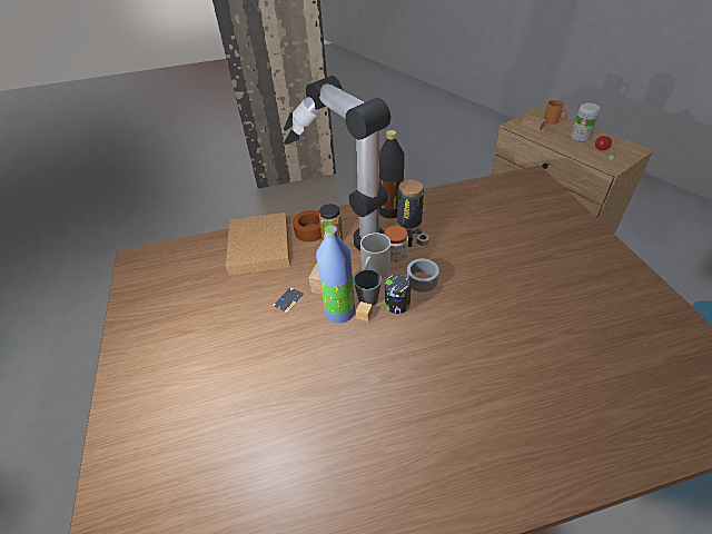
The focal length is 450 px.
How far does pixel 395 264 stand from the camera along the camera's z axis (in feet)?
4.71

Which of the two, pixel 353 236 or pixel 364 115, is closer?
pixel 364 115

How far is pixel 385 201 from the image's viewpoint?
4.557 ft

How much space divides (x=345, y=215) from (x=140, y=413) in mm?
905

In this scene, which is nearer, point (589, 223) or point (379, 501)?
point (379, 501)

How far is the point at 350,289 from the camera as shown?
121.0cm

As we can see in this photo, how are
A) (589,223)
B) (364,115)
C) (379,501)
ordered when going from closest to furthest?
1. (379,501)
2. (364,115)
3. (589,223)

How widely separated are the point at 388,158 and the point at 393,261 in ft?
1.09

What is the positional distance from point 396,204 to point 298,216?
34.4 centimetres

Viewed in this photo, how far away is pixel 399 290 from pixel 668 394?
0.69 metres

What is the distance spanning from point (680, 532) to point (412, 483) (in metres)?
1.30

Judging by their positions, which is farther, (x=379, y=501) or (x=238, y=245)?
(x=238, y=245)

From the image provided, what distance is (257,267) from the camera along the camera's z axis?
1427 mm

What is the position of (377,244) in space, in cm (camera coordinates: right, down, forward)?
(6.8, -7.2, 140.6)

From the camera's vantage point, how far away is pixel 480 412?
1065mm

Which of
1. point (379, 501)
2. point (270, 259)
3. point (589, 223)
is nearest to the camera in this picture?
point (379, 501)

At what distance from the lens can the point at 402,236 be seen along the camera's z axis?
4.549ft

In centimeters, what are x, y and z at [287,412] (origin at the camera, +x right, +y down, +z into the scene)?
(-16.6, 35.3, 108.8)

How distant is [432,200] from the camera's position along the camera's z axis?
1.67 metres

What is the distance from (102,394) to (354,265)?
78.1 cm

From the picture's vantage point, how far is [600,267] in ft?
4.54

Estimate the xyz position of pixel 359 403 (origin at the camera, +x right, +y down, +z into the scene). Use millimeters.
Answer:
(10, 334, 1096)

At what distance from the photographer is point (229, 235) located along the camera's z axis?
59.39 inches
